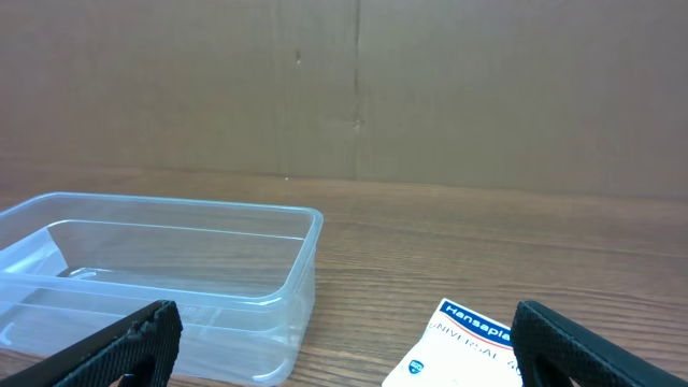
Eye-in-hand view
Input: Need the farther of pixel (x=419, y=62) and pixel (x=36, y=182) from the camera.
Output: pixel (x=36, y=182)
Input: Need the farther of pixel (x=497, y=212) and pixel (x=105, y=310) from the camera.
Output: pixel (x=497, y=212)
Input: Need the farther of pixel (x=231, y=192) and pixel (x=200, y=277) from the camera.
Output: pixel (x=231, y=192)
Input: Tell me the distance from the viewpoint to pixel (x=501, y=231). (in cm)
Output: approx. 47.8 cm
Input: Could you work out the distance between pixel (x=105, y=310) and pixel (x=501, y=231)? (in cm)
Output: approx. 45.4 cm
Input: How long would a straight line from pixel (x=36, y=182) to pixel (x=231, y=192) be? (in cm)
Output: approx. 41.2 cm
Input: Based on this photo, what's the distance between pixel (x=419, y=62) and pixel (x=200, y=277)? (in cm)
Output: approx. 44.7 cm
